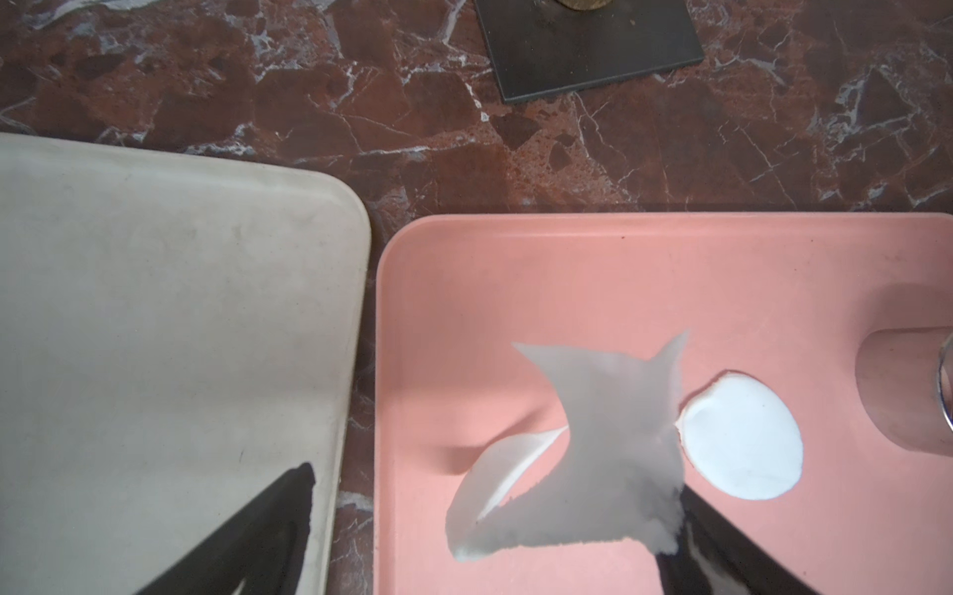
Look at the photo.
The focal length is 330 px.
Is there more horizontal room between the pink tray at pixel <779, 288> and the left edge of the photo than between it and the right edge? Answer: Yes.
Suppose the picture were reflected as in a mirror. Where would the gripper sit relative to the round white dumpling wrapper at pixel <742, 445>, right or left? Answer: Right.
